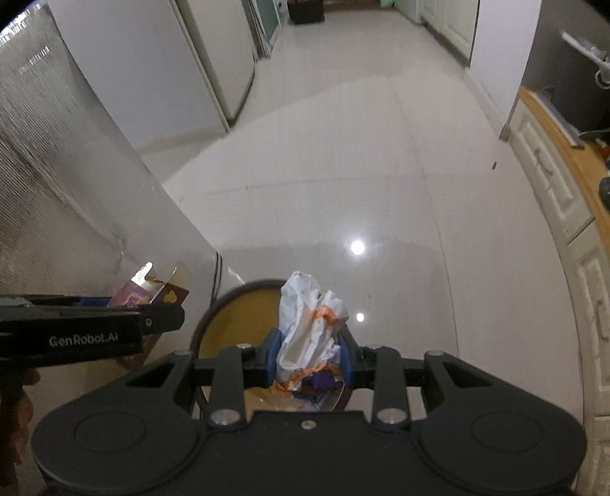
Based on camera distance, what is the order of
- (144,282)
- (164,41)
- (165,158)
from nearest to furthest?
(144,282) → (164,41) → (165,158)

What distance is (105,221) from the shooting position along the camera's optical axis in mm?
332

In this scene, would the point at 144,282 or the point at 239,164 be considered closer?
the point at 144,282

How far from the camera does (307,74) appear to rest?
1154mm

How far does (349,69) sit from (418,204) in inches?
34.56

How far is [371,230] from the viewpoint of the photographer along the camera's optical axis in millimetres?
744

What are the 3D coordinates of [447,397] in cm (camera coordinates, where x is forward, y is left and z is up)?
(6.0, -3.4, -3.3)

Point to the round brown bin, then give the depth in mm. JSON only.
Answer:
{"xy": [229, 321], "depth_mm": 467}

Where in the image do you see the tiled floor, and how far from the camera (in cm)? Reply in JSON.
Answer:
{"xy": [324, 172], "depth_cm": 85.5}

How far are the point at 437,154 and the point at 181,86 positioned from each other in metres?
0.923

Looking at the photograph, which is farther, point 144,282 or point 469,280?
point 469,280

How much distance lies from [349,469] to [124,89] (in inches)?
47.80

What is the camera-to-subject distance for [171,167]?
38.97 inches

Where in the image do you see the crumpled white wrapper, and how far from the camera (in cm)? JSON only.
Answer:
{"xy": [309, 324], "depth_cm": 12.8}

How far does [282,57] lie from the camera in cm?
129.5

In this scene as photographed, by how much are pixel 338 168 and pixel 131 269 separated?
67.2 centimetres

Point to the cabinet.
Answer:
(553, 179)

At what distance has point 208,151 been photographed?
3.245 ft

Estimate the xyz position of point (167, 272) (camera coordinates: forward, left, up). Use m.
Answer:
(0.499, 0.280, -0.014)

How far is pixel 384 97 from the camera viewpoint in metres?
1.002

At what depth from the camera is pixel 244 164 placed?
92.1 centimetres
